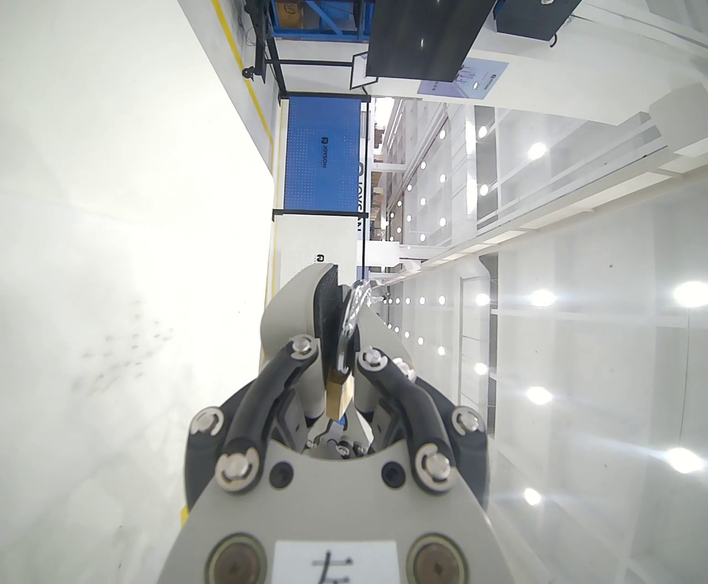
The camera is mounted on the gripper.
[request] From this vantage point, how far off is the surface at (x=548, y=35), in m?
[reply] 2.120 metres
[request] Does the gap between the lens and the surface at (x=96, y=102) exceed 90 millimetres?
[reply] yes
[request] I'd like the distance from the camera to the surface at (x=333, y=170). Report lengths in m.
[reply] 3.191 metres
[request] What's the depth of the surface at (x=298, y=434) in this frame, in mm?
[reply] 91 millimetres
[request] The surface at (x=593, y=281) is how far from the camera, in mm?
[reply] 3258 millimetres
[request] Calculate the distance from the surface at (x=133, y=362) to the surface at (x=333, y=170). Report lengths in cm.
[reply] 333.6 centimetres
